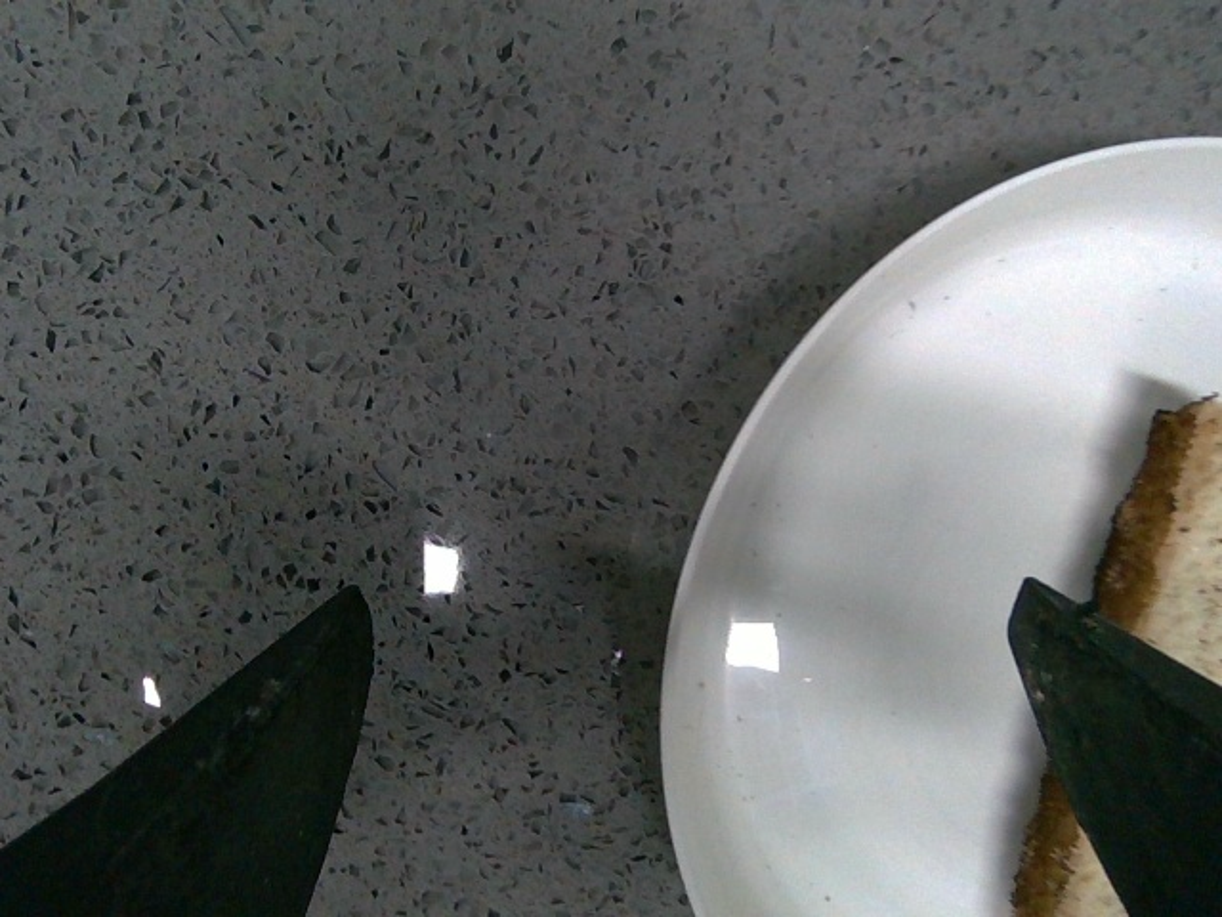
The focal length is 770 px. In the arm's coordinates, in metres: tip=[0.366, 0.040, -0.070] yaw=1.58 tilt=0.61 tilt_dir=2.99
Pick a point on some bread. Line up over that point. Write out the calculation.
Bread: pixel (1159, 568)
Spot straight below the gripper: (647, 590)
Error right in the picture: about 0.086 m
Error up in the picture: about 0.006 m
Picture right, in the arm's axes = (cos(yaw), sin(yaw)) = (cos(1.58), sin(1.58)) = (-0.009, 1.000)
Picture up, in the arm's axes = (-sin(yaw), cos(yaw)) = (-1.000, -0.009)
Move = error right * picture right + error up * picture up = 0.086 * (-0.009, 1.000) + 0.006 * (-1.000, -0.009) = (-0.007, 0.086) m
New position = tip + move = (0.366, 0.040) + (-0.007, 0.086) = (0.359, 0.126) m
Distance to move = sqrt((-0.007)^2 + 0.086^2) = 0.086 m
Lined up already (within 0.02 m)? 0.086 >= 0.02, so no
